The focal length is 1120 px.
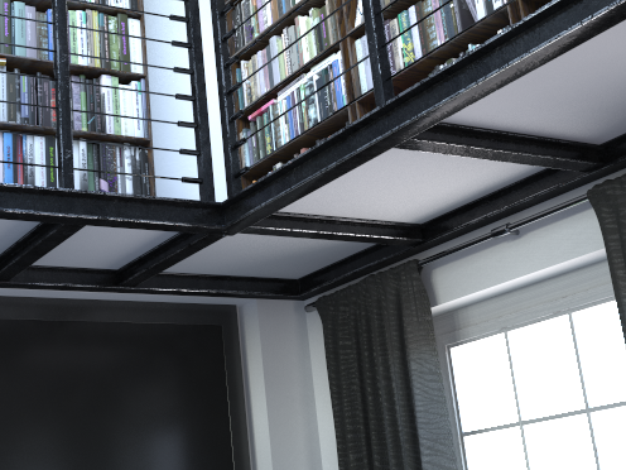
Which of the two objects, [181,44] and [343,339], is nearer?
[181,44]

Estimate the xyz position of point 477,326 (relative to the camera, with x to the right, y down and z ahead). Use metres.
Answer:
(0.62, 0.34, 4.32)

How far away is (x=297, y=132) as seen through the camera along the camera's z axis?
4.70m

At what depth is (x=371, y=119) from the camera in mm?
3178

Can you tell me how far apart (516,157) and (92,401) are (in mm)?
2056

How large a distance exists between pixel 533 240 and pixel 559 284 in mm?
195

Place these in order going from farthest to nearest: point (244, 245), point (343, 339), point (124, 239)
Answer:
1. point (343, 339)
2. point (244, 245)
3. point (124, 239)

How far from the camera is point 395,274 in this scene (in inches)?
173

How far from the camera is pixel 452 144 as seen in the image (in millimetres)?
3256

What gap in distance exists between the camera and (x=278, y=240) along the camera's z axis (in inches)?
171

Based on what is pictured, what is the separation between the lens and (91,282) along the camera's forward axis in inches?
176

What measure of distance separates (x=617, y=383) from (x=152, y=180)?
1.91 meters

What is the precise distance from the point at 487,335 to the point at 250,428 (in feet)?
3.98

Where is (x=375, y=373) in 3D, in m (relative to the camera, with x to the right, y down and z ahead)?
(0.24, 0.54, 4.48)

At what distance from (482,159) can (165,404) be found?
71.9 inches

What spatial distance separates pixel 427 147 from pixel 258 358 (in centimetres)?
192

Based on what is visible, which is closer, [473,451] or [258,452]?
[473,451]

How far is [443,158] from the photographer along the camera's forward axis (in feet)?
11.7

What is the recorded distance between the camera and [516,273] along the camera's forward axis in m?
4.00

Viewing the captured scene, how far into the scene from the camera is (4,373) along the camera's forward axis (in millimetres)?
4326

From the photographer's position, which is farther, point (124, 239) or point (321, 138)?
point (321, 138)

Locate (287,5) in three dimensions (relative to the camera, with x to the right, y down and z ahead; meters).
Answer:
(-0.11, -1.00, 4.85)

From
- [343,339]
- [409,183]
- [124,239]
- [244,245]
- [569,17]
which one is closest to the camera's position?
[569,17]
